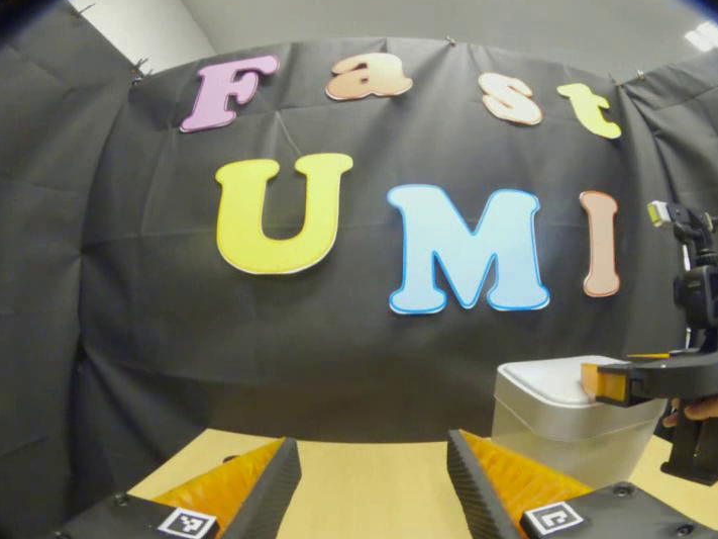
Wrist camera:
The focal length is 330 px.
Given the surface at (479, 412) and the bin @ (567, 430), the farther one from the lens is the surface at (479, 412).
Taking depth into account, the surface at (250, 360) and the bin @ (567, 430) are 0.652m apart.
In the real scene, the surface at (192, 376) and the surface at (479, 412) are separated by 0.719m, point to point.
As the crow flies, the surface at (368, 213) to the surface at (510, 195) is 0.359m.
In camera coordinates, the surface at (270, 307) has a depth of 0.709m.
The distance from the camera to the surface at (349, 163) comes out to 0.749m.
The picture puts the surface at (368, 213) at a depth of 0.731m.
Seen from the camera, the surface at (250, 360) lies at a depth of 0.694m.
